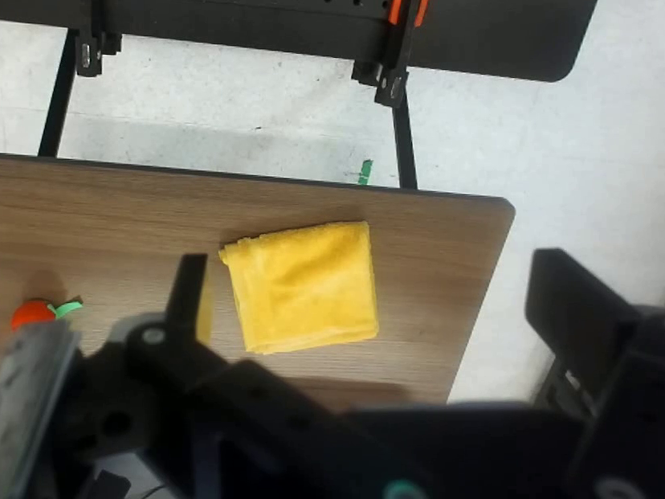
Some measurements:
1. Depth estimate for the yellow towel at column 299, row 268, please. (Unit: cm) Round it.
70 cm.
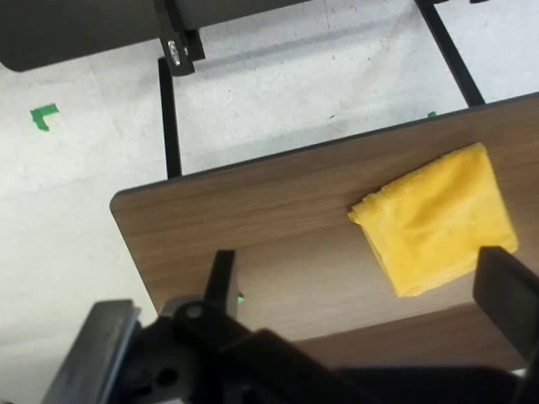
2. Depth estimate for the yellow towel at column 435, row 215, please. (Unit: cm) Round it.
55 cm.
